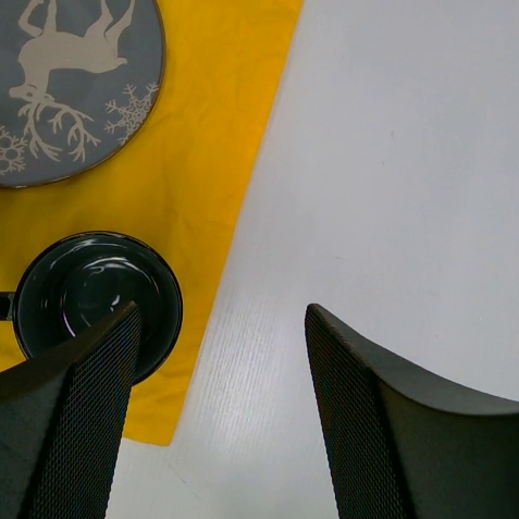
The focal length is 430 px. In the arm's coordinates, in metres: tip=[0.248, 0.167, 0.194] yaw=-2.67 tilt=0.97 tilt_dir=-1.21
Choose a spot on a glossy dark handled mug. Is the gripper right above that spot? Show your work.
Glossy dark handled mug: at (91, 272)
Where the gripper would land: (183, 304)
Error right in the picture: about -0.066 m
Error up in the picture: about 0.022 m
Picture right, in the arm's axes = (cos(yaw), sin(yaw)) = (cos(-2.67), sin(-2.67)) = (-0.891, -0.454)
Picture up, in the arm's axes = (-sin(yaw), cos(yaw)) = (0.454, -0.891)
Move = error right * picture right + error up * picture up = -0.066 * (-0.891, -0.454) + 0.022 * (0.454, -0.891) = (0.069, 0.010) m
New position = tip + move = (0.248, 0.167) + (0.069, 0.010) = (0.317, 0.177) m
Distance to move = sqrt(0.069^2 + 0.010^2) = 0.070 m
Lined up (within 0.02 m)? 0.070 >= 0.02, so no
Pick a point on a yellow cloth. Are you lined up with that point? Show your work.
Yellow cloth: at (172, 189)
Where the gripper would land: (183, 304)
Error right in the picture: about -0.011 m
Error up in the picture: about 0.086 m
Picture right, in the arm's axes = (cos(yaw), sin(yaw)) = (cos(-2.67), sin(-2.67)) = (-0.891, -0.454)
Picture up, in the arm's axes = (-sin(yaw), cos(yaw)) = (0.454, -0.891)
Move = error right * picture right + error up * picture up = -0.011 * (-0.891, -0.454) + 0.086 * (0.454, -0.891) = (0.049, -0.072) m
New position = tip + move = (0.248, 0.167) + (0.049, -0.072) = (0.297, 0.095) m
Distance to move = sqrt(0.049^2 + (-0.072)^2) = 0.087 m
Lined up (within 0.02 m)? 0.087 >= 0.02, so no
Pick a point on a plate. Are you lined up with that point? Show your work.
Plate: at (20, 93)
Where the gripper would land: (183, 304)
Error right in the picture: about -0.122 m
Error up in the picture: about 0.150 m
Picture right, in the arm's axes = (cos(yaw), sin(yaw)) = (cos(-2.67), sin(-2.67)) = (-0.891, -0.454)
Picture up, in the arm's axes = (-sin(yaw), cos(yaw)) = (0.454, -0.891)
Move = error right * picture right + error up * picture up = -0.122 * (-0.891, -0.454) + 0.150 * (0.454, -0.891) = (0.177, -0.078) m
New position = tip + move = (0.248, 0.167) + (0.177, -0.078) = (0.425, 0.089) m
Distance to move = sqrt(0.177^2 + (-0.078)^2) = 0.193 m
Lined up (within 0.02 m)? 0.193 >= 0.02, so no
